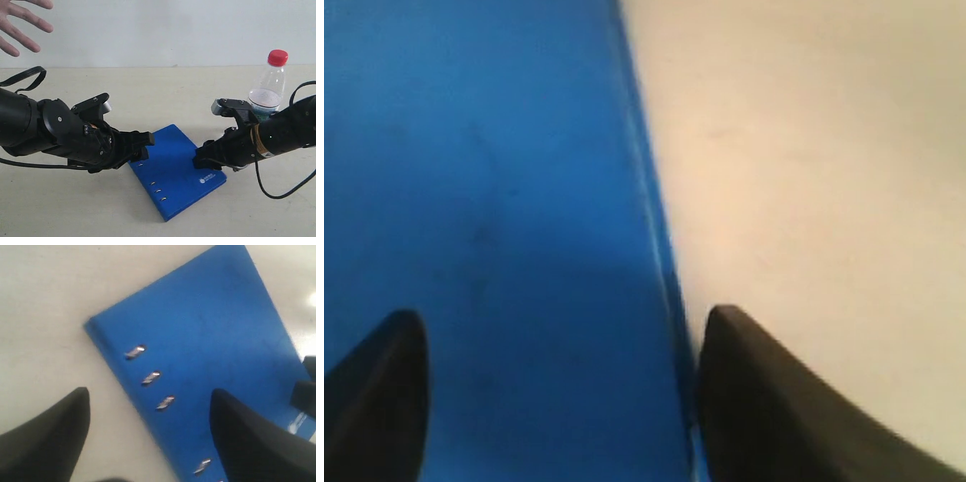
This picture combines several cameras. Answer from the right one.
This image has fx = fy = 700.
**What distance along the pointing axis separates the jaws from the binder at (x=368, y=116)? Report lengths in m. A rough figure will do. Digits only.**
0.05

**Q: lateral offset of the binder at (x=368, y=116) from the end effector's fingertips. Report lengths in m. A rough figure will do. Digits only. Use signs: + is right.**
-0.04

